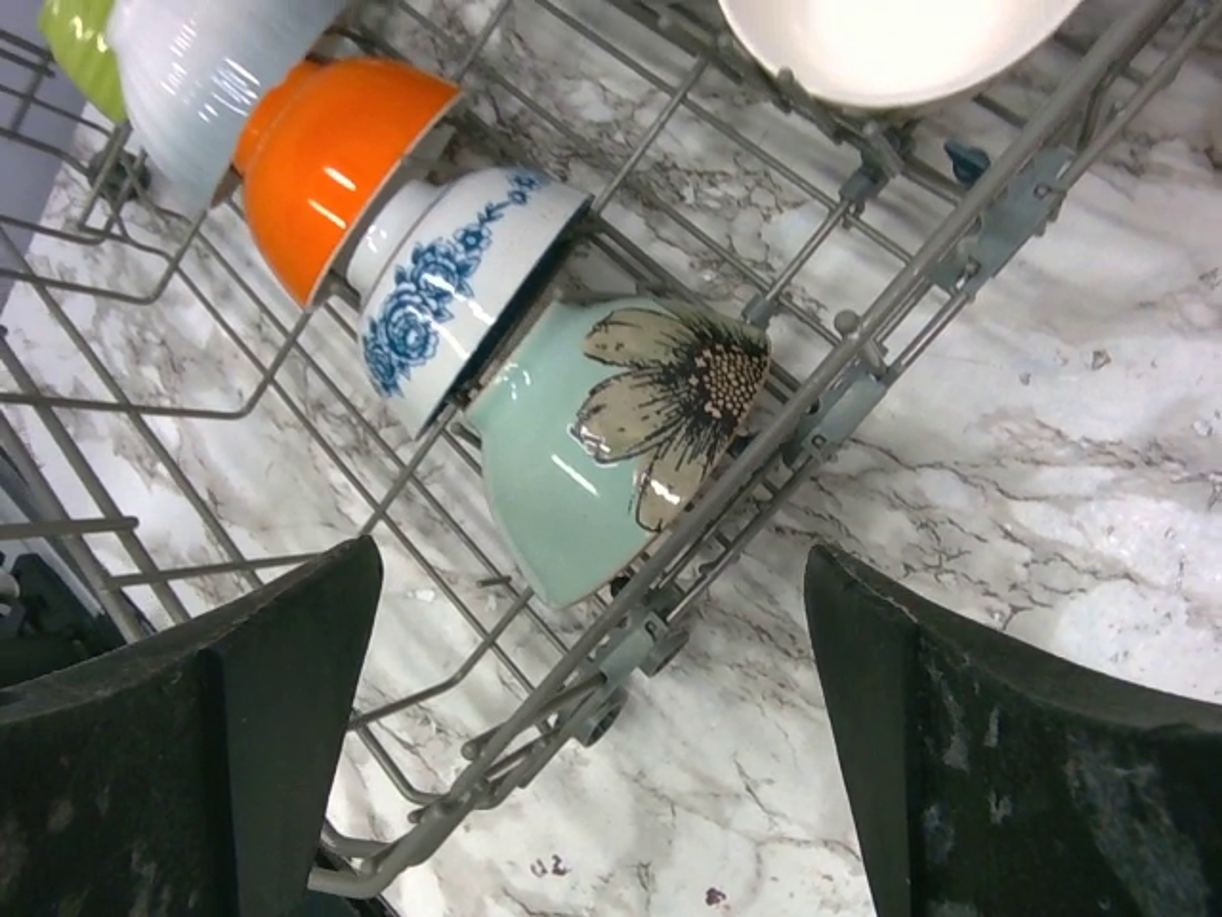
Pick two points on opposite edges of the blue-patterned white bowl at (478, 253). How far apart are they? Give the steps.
True span ≈ 9.0 cm
Edges: (371, 375), (518, 168)
Apparent span = √((518 - 371)² + (375 - 168)²) = 254 px
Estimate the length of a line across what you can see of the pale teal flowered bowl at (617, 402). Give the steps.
True span ≈ 9.7 cm
Edges: (510, 548), (690, 305)
Apparent span = √((690 - 510)² + (548 - 305)²) = 302 px
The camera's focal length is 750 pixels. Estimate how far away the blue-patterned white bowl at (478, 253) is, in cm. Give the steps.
Depth = focal length × true span / apparent span = 750 × 9.0 / 254 = 26.6 cm
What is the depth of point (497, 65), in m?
0.40
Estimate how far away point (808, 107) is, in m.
0.23
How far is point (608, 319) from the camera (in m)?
0.23
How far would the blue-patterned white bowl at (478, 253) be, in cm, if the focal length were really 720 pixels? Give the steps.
Depth = focal length × true span / apparent span = 720 × 9.0 / 254 = 25.5 cm
